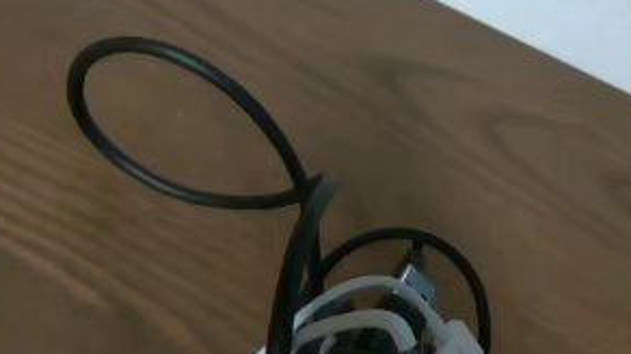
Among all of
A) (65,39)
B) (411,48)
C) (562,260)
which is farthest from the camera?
(411,48)

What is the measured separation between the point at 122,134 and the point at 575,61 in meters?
0.361

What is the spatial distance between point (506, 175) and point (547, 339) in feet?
0.408

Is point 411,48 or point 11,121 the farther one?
point 411,48

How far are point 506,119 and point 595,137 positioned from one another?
7.6 centimetres

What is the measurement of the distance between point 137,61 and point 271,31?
0.328 ft

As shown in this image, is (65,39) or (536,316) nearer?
(536,316)

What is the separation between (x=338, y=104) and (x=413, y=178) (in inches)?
3.08

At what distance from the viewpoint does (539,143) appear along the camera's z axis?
0.522 metres

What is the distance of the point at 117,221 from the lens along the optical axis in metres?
0.437

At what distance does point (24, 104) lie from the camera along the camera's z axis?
0.471 metres

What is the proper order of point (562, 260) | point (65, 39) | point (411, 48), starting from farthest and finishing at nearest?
point (411, 48)
point (65, 39)
point (562, 260)

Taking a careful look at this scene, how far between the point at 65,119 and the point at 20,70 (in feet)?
0.162

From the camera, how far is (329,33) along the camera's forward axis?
0.548 meters

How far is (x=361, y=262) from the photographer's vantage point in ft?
1.460

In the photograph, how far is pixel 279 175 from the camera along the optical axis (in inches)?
18.56

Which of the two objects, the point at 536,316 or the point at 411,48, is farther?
the point at 411,48

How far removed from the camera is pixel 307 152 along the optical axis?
0.486m

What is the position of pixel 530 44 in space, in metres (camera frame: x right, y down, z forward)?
(0.183, -0.113, 0.575)

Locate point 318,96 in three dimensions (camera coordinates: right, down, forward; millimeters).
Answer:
(4, -59, 513)

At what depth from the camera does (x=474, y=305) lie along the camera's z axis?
17.39 inches

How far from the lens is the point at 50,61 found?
1.611 feet

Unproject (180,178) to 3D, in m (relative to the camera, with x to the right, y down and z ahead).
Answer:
(-0.082, 0.000, 0.460)
